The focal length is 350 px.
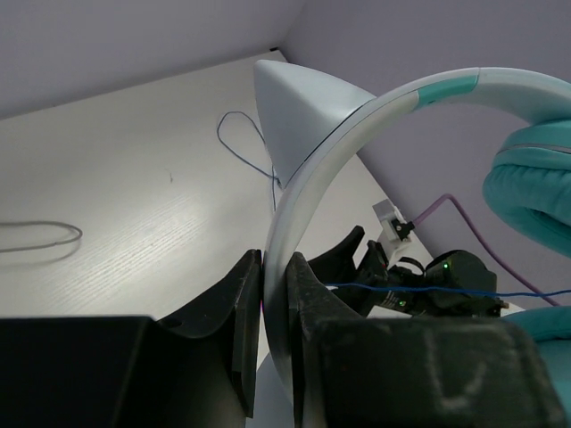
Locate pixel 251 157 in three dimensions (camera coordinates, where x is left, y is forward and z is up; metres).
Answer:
(0.075, 0.713, 0.126)

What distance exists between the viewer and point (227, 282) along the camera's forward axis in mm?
106

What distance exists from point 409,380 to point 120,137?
64.9 cm

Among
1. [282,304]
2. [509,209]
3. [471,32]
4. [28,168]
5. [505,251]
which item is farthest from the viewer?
[505,251]

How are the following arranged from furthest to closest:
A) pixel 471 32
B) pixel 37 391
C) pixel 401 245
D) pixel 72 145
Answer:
1. pixel 471 32
2. pixel 72 145
3. pixel 401 245
4. pixel 37 391

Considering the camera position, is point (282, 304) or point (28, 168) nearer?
point (282, 304)

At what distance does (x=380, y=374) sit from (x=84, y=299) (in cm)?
53.9

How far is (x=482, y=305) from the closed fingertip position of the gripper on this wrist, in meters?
0.377

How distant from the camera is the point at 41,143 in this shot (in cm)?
52.1

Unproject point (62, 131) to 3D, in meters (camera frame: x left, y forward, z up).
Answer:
(0.355, 0.544, 0.138)

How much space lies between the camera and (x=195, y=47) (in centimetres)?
67.1

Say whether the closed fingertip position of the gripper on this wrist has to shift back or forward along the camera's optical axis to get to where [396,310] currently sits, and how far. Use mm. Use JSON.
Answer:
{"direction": "forward", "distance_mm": 311}

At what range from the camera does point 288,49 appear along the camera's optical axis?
0.889 meters

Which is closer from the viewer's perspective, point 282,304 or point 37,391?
point 37,391

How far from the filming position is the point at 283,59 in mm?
879

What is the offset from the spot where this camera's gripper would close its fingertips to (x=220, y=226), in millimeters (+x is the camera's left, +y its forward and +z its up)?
(114, 472, 4)

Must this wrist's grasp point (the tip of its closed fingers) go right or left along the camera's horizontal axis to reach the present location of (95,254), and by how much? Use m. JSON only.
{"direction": "left", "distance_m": 0.274}

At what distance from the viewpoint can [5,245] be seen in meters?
0.454

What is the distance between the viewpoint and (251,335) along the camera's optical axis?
0.104 metres

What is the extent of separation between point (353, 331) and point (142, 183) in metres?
0.603

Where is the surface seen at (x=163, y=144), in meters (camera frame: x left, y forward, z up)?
(0.223, 0.624, 0.135)

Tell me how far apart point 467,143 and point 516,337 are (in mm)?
792

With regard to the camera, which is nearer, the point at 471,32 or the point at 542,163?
the point at 542,163

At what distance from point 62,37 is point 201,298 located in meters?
0.529

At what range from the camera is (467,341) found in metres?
0.032

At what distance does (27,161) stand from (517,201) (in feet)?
1.970

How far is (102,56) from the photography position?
533mm
